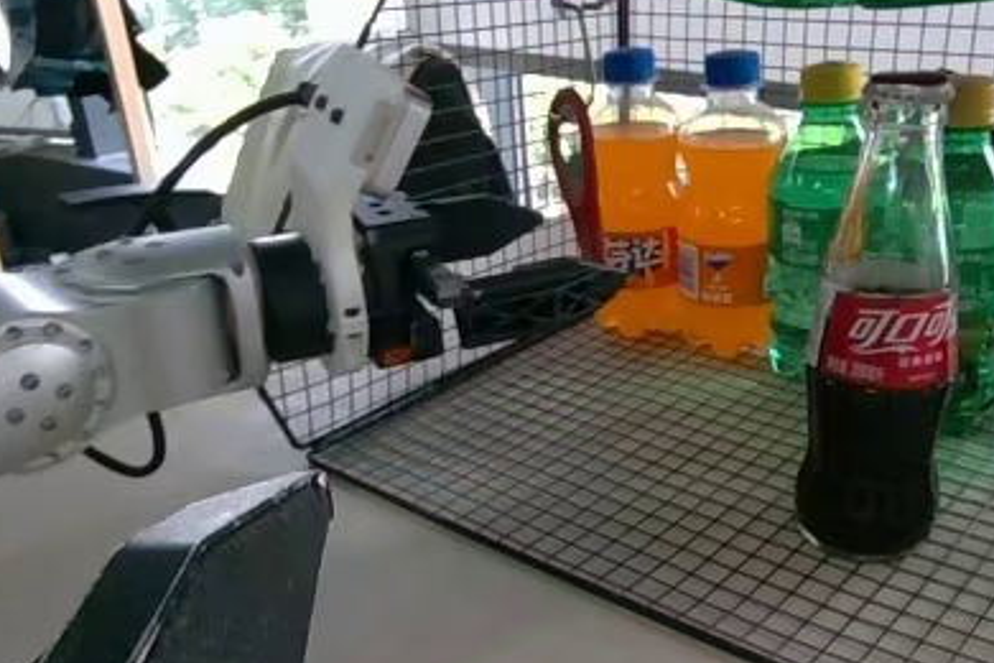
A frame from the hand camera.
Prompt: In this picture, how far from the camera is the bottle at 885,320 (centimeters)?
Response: 34.4 cm

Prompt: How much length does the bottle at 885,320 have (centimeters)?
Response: 17.0 cm

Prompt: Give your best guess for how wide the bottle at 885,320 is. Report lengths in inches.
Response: 1.8 in

